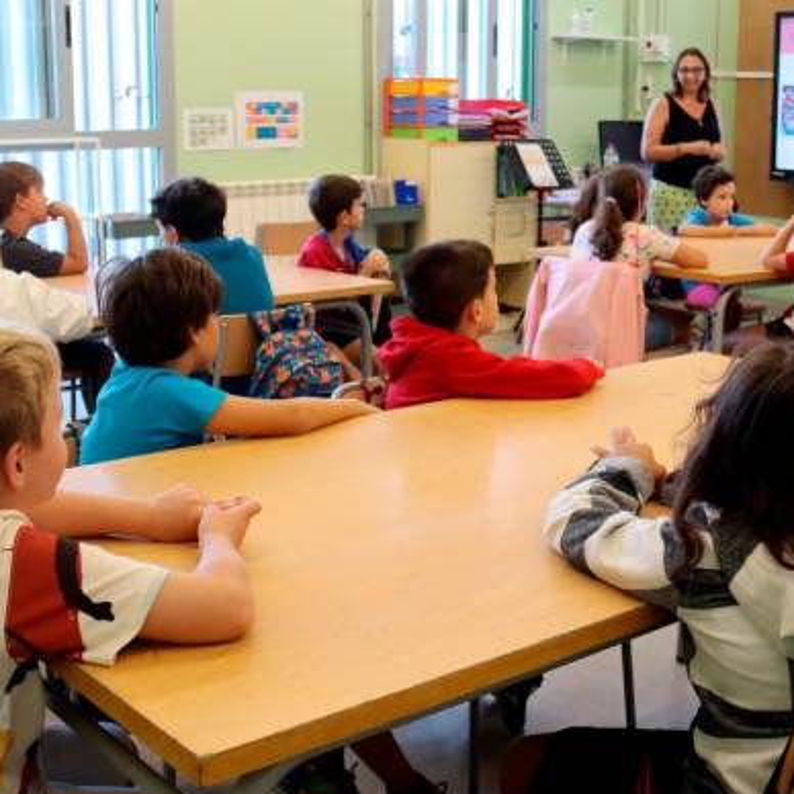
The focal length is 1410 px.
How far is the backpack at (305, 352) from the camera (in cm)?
347.1
